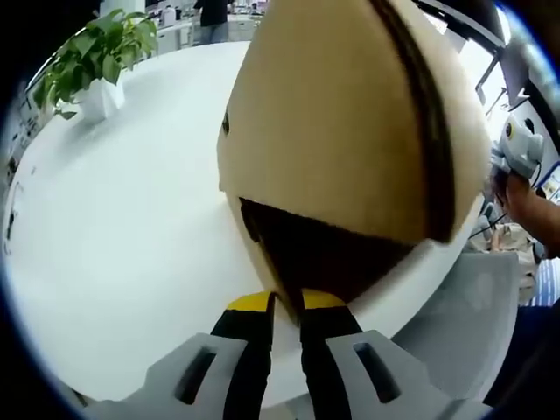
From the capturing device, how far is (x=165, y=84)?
346 mm

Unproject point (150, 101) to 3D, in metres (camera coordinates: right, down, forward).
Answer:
(-0.331, -0.258, 0.300)

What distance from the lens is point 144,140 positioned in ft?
0.799

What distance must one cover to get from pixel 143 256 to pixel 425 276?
0.401 m

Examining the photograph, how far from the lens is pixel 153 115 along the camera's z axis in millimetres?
276

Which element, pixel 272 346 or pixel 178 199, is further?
pixel 178 199

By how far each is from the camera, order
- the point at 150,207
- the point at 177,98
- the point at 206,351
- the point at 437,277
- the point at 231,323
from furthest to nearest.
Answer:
the point at 177,98 → the point at 437,277 → the point at 150,207 → the point at 231,323 → the point at 206,351

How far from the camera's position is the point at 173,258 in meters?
0.174

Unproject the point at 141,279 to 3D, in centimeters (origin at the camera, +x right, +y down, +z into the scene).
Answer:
(-16.8, 8.2, 15.2)

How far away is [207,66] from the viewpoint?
41.8 cm

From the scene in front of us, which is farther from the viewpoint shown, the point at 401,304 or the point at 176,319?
the point at 401,304

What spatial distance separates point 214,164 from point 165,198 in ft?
0.278

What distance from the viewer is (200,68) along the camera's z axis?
40.8cm

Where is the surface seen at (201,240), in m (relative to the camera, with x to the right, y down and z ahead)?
(-0.097, 0.036, 0.192)

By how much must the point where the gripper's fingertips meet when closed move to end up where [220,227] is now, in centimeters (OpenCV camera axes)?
(-7.5, -2.8, 7.9)

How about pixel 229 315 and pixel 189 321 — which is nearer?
pixel 229 315

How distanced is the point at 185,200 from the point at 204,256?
78 millimetres

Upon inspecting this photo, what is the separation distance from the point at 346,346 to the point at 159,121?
416mm

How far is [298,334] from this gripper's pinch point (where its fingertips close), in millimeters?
93

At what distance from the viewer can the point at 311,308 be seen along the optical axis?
83 millimetres

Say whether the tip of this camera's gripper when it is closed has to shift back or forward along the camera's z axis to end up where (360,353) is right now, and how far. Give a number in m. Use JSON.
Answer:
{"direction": "back", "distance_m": 0.074}

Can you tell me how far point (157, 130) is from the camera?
25.8 cm

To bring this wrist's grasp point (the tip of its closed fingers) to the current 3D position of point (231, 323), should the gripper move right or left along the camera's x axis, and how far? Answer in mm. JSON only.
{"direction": "left", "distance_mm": 22}

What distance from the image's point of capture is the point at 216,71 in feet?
1.323

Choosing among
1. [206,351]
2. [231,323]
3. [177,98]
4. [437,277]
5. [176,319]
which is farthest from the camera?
[177,98]

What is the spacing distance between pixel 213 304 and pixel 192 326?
0.037m

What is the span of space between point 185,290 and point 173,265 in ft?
0.100
